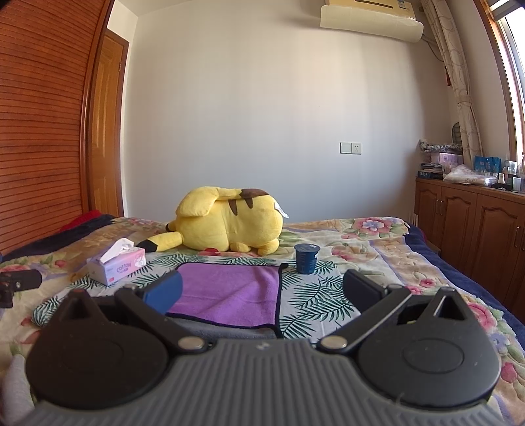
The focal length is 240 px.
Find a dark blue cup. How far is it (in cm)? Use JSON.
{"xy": [305, 252], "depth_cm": 57.8}
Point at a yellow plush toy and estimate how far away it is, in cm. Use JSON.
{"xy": [221, 219], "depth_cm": 79.3}
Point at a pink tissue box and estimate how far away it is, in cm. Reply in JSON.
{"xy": [108, 272], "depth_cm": 47.2}
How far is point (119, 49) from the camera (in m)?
1.489
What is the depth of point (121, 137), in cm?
175.1
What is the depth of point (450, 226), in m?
1.171
